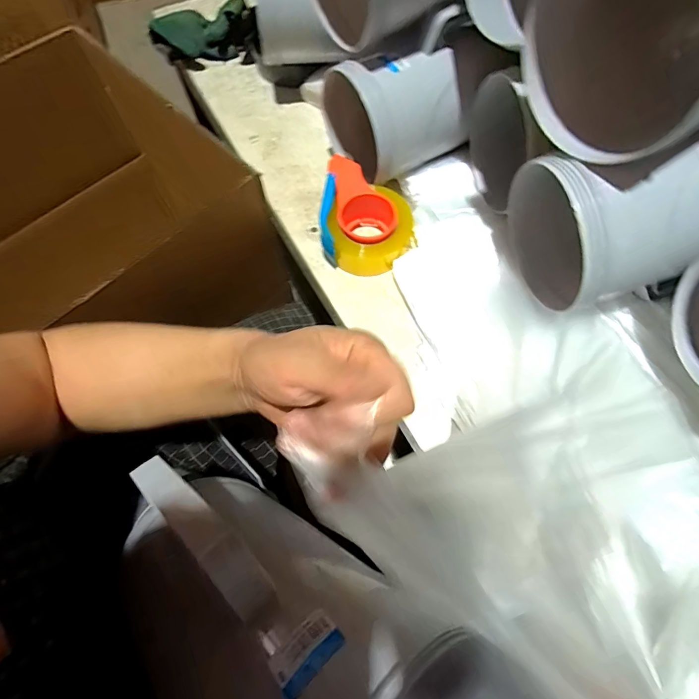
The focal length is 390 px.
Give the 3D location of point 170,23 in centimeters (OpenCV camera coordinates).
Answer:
(-32.4, -59.1, 70.0)

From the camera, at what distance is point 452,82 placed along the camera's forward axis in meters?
0.50

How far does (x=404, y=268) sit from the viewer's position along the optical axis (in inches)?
21.04

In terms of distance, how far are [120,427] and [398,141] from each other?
488 mm

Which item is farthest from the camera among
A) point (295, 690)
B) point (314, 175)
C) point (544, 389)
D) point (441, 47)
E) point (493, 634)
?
point (314, 175)

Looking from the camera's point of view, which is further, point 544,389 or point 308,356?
point 544,389

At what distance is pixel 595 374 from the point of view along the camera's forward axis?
14.32 inches

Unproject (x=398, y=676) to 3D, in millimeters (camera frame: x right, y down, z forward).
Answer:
(22, 146, 172)

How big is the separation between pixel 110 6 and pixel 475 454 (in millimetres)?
2809

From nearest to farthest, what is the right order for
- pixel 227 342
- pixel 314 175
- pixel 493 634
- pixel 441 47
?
pixel 493 634
pixel 227 342
pixel 441 47
pixel 314 175

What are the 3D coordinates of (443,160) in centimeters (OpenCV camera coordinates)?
(14.5, -28.9, 59.3)

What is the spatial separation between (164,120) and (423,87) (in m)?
0.63

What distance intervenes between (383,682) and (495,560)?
89mm

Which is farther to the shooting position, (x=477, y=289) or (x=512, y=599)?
(x=477, y=289)

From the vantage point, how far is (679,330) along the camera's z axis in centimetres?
38.7

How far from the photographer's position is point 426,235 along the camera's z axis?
538 mm

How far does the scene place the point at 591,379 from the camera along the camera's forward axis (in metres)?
0.36

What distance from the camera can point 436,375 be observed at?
0.48m

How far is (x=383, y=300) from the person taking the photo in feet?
1.78

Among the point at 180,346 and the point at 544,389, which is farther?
the point at 544,389

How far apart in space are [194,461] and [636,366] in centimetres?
50.6

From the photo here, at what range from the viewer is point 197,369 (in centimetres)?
27.1

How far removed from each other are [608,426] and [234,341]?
0.31 metres
